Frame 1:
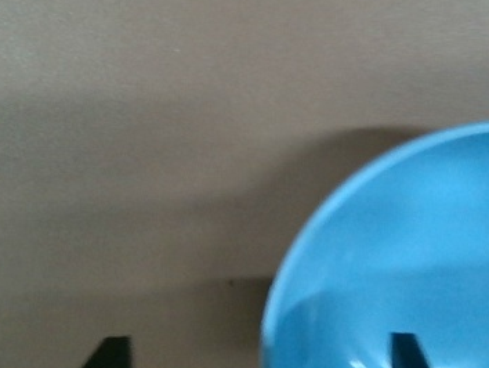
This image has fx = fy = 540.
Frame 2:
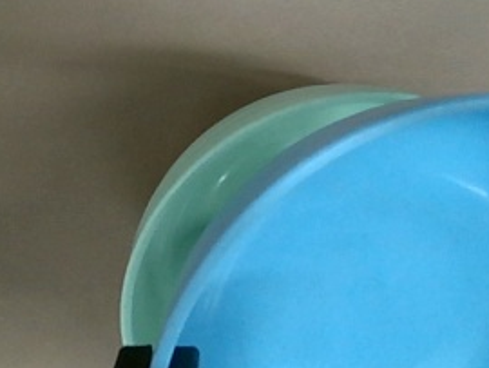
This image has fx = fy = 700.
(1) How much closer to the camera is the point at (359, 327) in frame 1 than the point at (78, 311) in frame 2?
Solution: 2.6 inches
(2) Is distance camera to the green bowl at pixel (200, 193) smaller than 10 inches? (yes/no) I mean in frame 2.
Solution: Yes
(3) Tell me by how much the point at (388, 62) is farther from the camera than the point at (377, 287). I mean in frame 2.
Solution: 1.9 inches
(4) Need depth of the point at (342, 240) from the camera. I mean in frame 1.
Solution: 7.2 inches
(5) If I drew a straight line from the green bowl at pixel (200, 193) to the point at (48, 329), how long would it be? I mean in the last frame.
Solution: 4.0 inches
